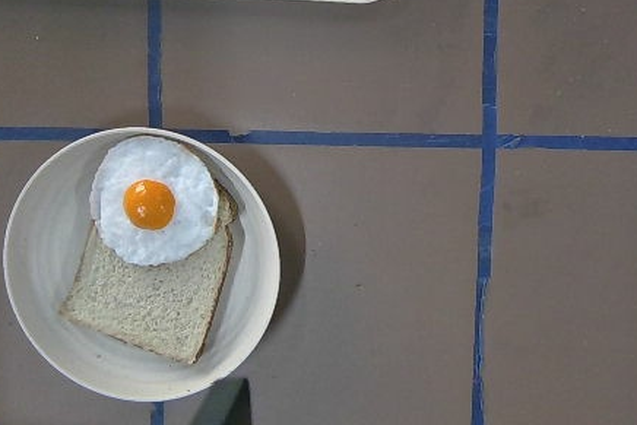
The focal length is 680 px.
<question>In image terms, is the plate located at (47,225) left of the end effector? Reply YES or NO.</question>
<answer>YES</answer>
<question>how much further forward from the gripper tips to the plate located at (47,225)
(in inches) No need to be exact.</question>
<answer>13 inches</answer>
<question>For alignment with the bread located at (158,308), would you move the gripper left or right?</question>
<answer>Left</answer>
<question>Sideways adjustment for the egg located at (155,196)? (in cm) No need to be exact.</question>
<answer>19 centimeters to the left</answer>
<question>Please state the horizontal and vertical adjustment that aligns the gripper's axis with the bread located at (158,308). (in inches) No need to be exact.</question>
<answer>8 inches to the left, 4 inches down</answer>
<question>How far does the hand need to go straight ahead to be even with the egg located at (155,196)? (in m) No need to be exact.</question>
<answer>0.31 meters</answer>
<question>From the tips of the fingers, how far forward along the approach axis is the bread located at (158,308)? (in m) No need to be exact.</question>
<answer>0.33 meters</answer>
